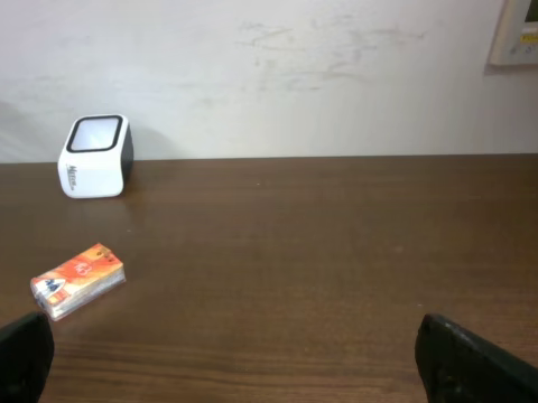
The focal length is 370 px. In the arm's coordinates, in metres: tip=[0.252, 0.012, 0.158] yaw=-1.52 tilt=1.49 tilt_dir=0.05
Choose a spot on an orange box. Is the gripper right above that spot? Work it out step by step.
Orange box: pixel (90, 274)
Where the gripper would land: below the picture
Error right in the picture ≈ -0.141 m
Error up in the picture ≈ 0.198 m
Picture right, in the arm's axes = (cos(yaw), sin(yaw)) = (cos(-1.52), sin(-1.52)) = (0.051, -0.999)
Picture up, in the arm's axes = (-sin(yaw), cos(yaw)) = (0.999, 0.051)
Move = error right * picture right + error up * picture up = -0.141 * (0.051, -0.999) + 0.198 * (0.999, 0.051) = (0.191, 0.151) m
Goal = tip + move = (0.252, 0.012) + (0.191, 0.151) = (0.443, 0.163) m
Length of the move = sqrt(0.191^2 + 0.151^2) = 0.243 m
Lined up (within 0.02 m)? 0.243 >= 0.02, so no
